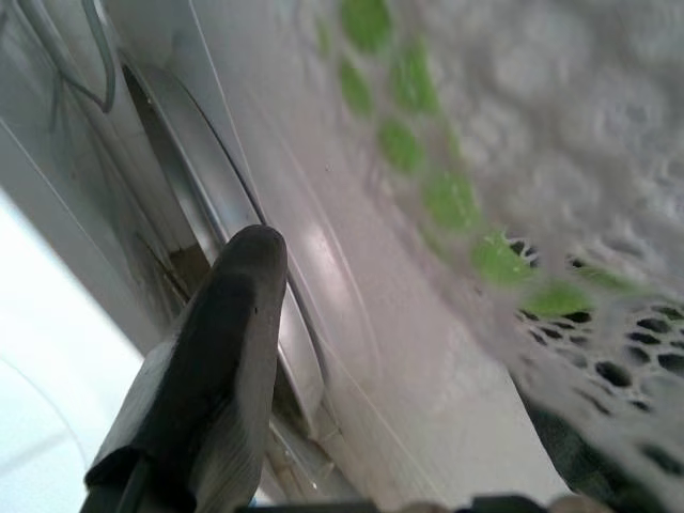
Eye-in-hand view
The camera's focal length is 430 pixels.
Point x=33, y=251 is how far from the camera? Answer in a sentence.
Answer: The estimated depth of point x=33, y=251 from the camera is 19.4 cm.
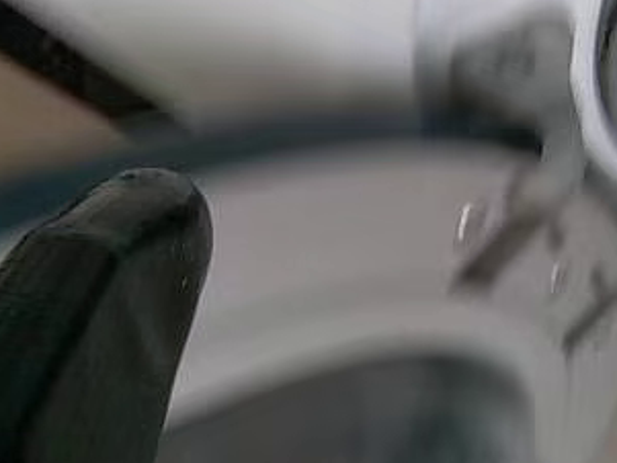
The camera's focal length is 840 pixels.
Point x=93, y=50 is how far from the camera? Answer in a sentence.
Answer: The estimated depth of point x=93, y=50 from the camera is 25.1 cm.
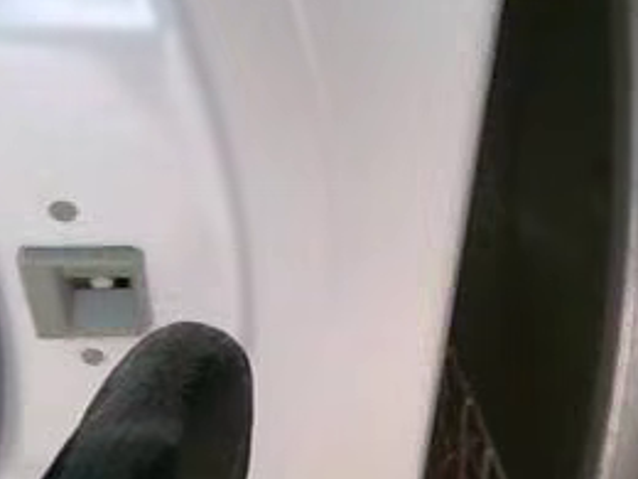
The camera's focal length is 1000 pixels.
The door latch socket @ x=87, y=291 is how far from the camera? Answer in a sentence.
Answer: The estimated depth of the door latch socket @ x=87, y=291 from the camera is 23.1 cm.
